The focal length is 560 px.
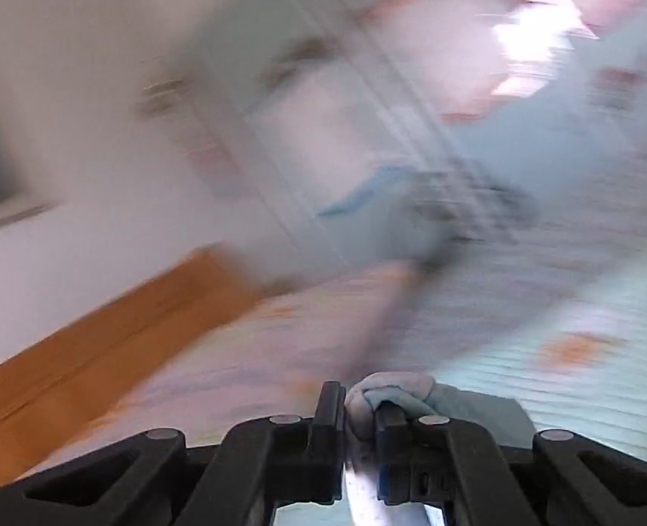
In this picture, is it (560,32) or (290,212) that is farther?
(290,212)

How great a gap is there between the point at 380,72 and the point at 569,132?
85.7 centimetres

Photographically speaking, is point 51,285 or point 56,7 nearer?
point 51,285

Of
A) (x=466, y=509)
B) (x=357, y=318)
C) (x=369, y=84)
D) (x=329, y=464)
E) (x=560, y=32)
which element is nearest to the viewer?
(x=466, y=509)

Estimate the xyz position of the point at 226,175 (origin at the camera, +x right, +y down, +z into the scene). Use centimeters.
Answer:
(-42.7, -38.3, 243.3)

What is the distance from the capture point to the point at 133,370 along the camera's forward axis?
1.406 m

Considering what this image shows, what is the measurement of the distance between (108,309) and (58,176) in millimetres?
577

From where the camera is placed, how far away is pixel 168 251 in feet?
6.387

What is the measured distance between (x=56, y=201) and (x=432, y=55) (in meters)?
1.606

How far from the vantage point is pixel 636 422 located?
43.6 cm

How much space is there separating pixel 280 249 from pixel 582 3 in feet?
5.440

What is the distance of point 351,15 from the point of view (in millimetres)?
2336

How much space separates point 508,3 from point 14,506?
7.897 ft

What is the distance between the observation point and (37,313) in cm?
144.1

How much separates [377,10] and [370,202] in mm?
877

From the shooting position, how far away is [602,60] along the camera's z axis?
6.468 ft

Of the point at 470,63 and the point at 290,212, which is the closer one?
the point at 470,63

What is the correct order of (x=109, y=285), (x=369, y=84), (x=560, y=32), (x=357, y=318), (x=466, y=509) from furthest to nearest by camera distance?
(x=369, y=84)
(x=560, y=32)
(x=109, y=285)
(x=357, y=318)
(x=466, y=509)

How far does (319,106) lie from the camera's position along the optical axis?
2519 mm

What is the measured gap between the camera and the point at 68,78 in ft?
6.572

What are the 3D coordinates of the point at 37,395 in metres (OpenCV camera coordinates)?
(-0.671, 0.306, 1.169)

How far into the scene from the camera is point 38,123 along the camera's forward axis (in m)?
1.775

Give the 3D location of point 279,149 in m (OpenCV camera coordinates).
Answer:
(-0.214, -0.542, 2.667)
